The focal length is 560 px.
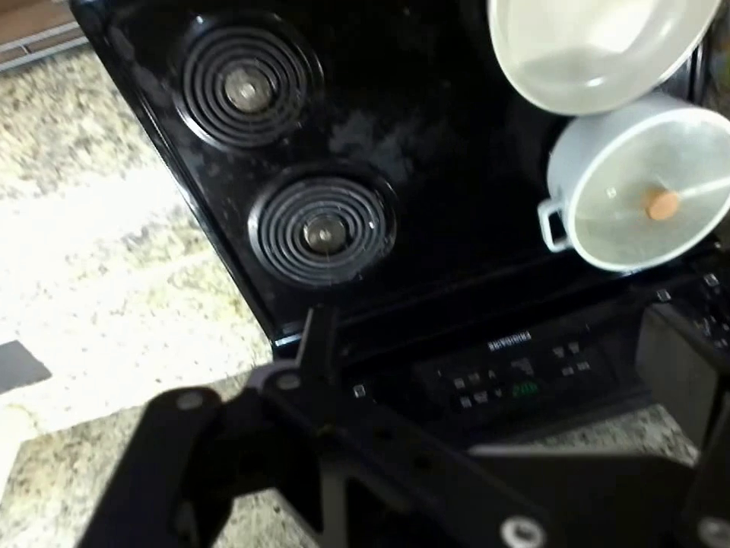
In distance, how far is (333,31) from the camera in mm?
660

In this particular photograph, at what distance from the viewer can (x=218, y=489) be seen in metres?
0.113

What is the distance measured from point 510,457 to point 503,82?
0.712 meters

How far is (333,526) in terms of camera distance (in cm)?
10.1

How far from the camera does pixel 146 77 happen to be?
0.669 metres

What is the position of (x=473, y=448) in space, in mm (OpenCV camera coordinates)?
(150, 241, 764)

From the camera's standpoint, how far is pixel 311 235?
2.766ft

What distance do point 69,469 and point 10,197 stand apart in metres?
0.507

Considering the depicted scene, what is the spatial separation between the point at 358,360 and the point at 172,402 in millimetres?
816

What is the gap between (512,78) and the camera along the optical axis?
666 millimetres

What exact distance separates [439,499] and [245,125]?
701 mm

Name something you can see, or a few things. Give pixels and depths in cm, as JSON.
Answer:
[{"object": "desk", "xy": [89, 243], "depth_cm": 86.7}, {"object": "stove", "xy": [461, 205], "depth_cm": 84.3}, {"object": "lidded pot", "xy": [632, 183], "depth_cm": 73.4}]

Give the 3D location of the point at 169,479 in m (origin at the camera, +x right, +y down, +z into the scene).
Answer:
(-0.030, 0.032, 0.088)

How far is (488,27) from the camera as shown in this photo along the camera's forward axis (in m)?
0.680

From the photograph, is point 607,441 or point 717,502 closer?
point 717,502

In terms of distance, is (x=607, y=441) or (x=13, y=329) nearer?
(x=607, y=441)

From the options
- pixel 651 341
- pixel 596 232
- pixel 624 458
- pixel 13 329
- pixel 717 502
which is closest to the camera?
pixel 717 502

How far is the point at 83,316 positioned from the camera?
0.950m
